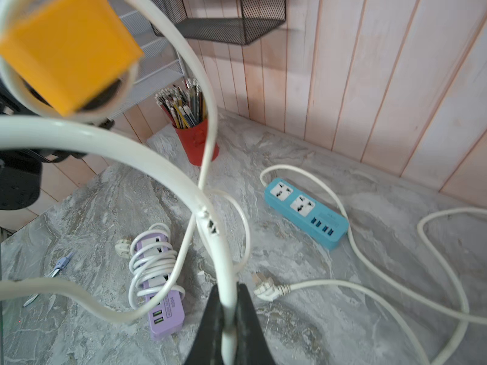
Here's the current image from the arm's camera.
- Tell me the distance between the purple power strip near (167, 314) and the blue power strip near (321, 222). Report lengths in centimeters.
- 28.3 centimeters
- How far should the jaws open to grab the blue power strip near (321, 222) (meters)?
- 0.056 meters
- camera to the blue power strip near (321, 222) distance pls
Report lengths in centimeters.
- 35.5 centimeters
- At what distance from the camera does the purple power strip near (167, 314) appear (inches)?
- 12.0 inches
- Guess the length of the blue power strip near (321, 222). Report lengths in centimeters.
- 15.9 centimeters
